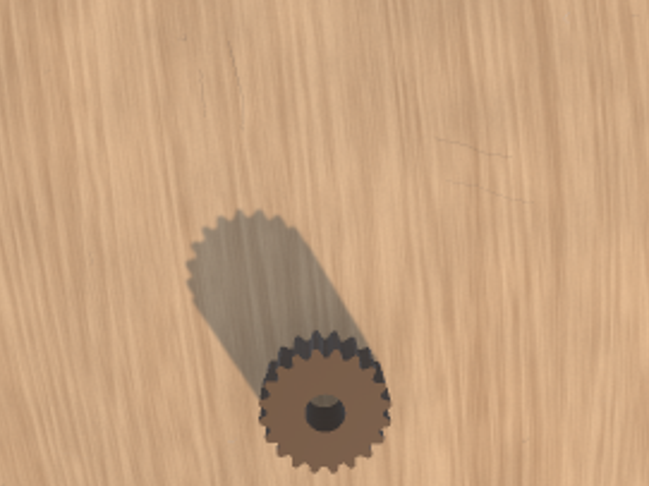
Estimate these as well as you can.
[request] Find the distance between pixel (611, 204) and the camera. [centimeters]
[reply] 19.1 centimeters
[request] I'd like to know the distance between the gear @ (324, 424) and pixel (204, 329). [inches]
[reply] 1.6 inches
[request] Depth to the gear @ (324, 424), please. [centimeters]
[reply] 18.5 centimeters
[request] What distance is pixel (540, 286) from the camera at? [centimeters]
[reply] 19.4 centimeters
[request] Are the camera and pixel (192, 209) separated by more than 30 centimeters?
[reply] no
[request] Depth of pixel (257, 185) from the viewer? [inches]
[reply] 7.4 inches
